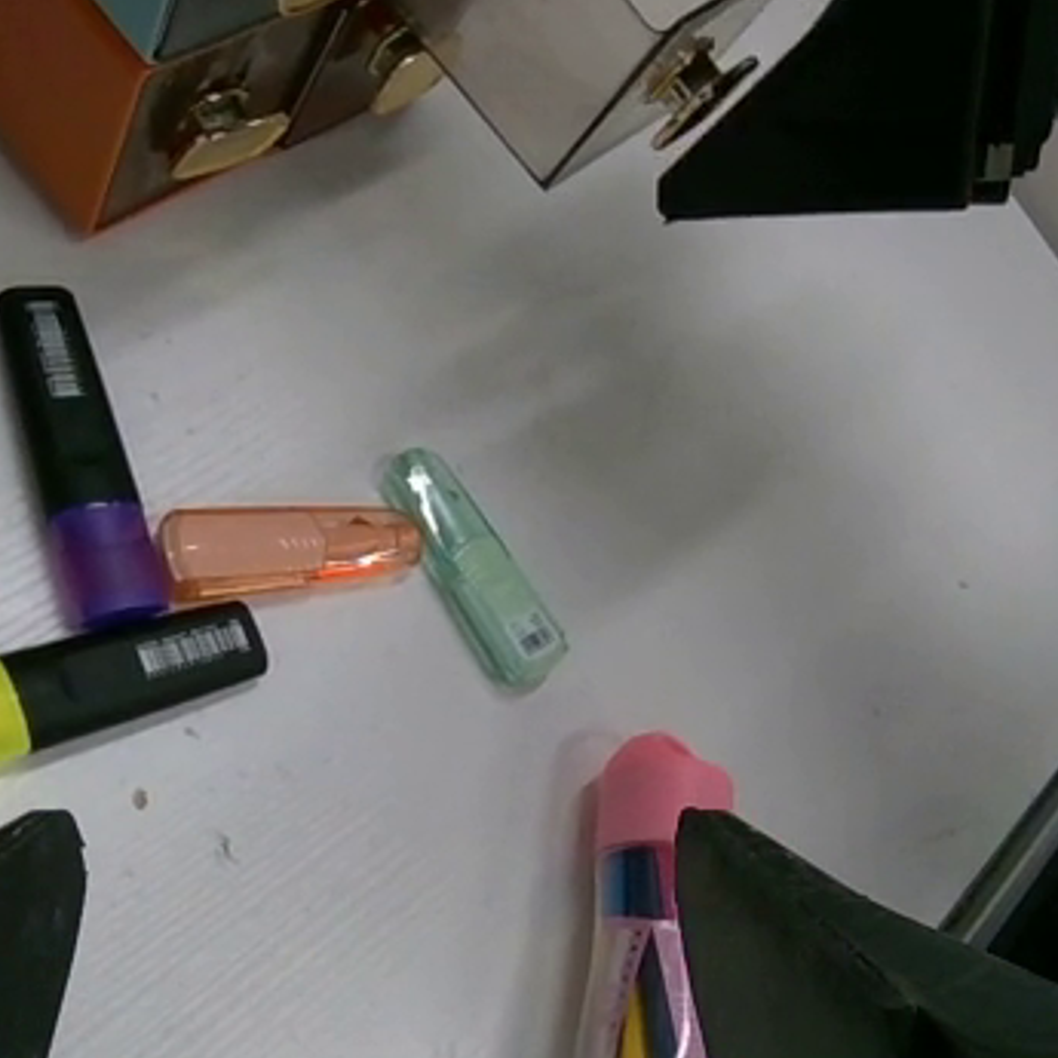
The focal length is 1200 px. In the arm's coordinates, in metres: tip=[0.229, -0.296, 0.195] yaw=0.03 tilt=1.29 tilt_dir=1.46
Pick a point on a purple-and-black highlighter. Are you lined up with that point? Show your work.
Purple-and-black highlighter: at (111, 571)
Where the gripper would land if lowered vertically: (91, 1011)
Offset right in the image ≈ -0.009 m
Offset up in the image ≈ 0.114 m
Image right, in the arm's axes = (cos(yaw), sin(yaw)) = (cos(0.03), sin(0.03)) = (1.000, 0.030)
Image up, in the arm's axes = (-sin(yaw), cos(yaw)) = (-0.030, 1.000)
Move = offset right × image right + offset up × image up = -0.009 × (1.000, 0.030) + 0.114 × (-0.030, 1.000) = (-0.012, 0.114) m
Target = tip + move = (0.229, -0.296) + (-0.012, 0.114) = (0.217, -0.182) m
Distance to move = √((-0.012)² + 0.114²) = 0.115 m
Lined up (within 0.02 m)? 0.115 ≥ 0.02, so no
